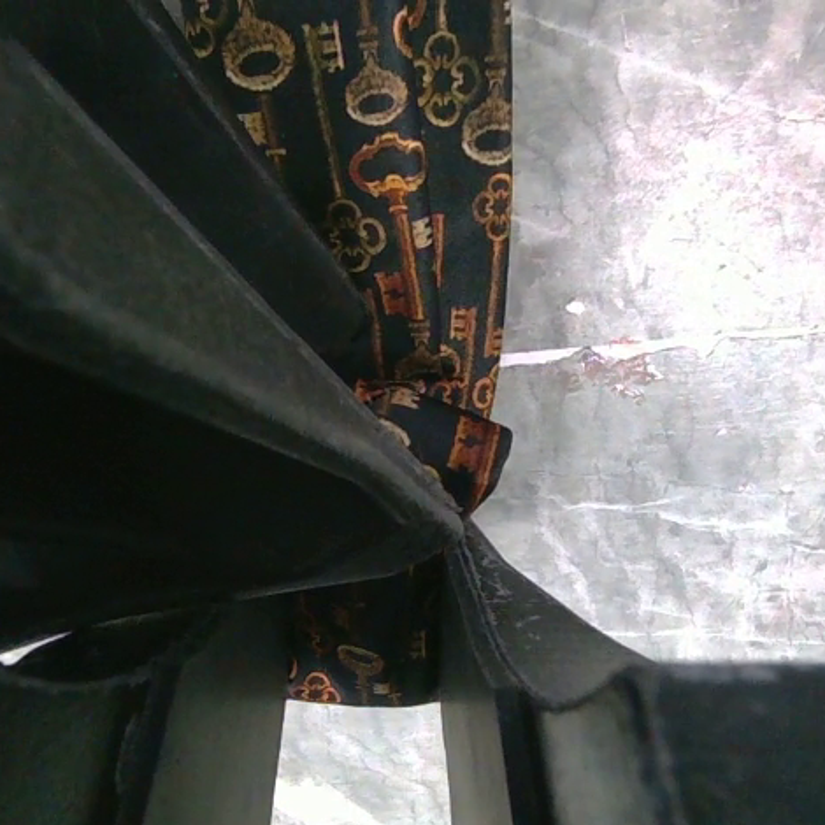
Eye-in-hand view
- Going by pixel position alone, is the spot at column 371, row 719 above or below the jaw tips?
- In the image, the spot at column 371, row 719 is below the jaw tips.
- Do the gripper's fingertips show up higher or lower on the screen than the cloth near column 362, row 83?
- In the picture, the gripper's fingertips appear lower than the cloth near column 362, row 83.
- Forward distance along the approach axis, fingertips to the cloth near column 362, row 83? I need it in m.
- 0.031 m from the fingertips.
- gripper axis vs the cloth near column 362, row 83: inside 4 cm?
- no
